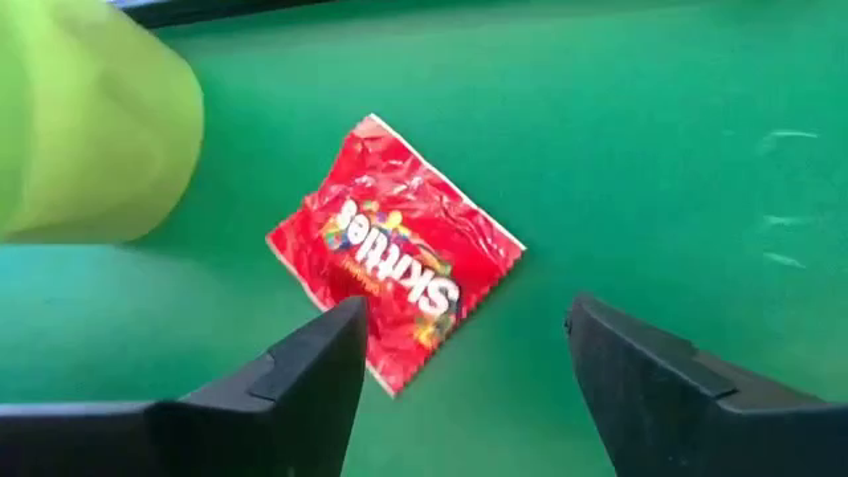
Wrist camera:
forward gripper travel left to the lime green bucket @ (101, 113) - 76 mm
the red candy packet left/right from fingers - 27 mm left
Fingers up or down in cam image for the lime green bucket - Up
the lime green bucket L/R of the gripper - Left
end effector advance needed to reach the red candy packet - 56 mm
